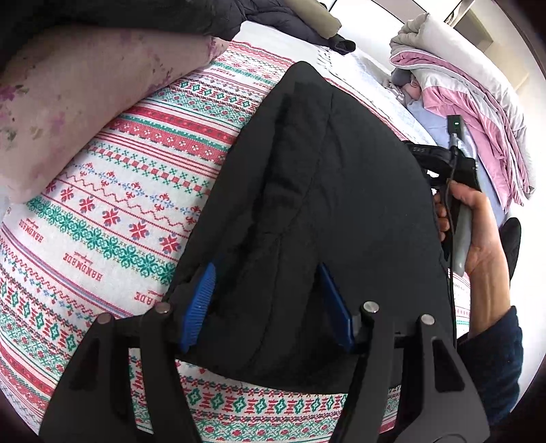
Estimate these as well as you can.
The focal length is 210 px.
The distance from the camera to the point at (220, 209) comes out to 0.127 m.
The distance from the camera to the point at (281, 164) comes out to 0.135 m.
Depth comparison of the point at (365, 136) and the point at (213, 157): the farther is the point at (213, 157).
The camera depth at the point at (329, 241) is 0.125 m.
The camera is separated from the point at (262, 50) by 0.347 m.
